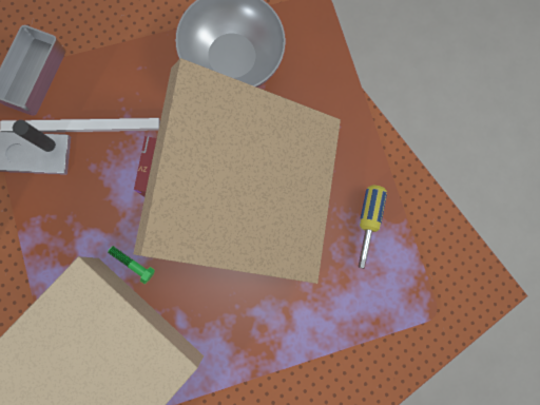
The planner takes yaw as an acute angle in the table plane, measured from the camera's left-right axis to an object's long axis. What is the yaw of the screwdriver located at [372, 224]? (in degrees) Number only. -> 77
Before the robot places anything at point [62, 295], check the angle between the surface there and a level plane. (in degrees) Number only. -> 0
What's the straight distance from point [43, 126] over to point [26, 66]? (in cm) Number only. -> 7.5
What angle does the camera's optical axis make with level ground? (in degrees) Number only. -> 81
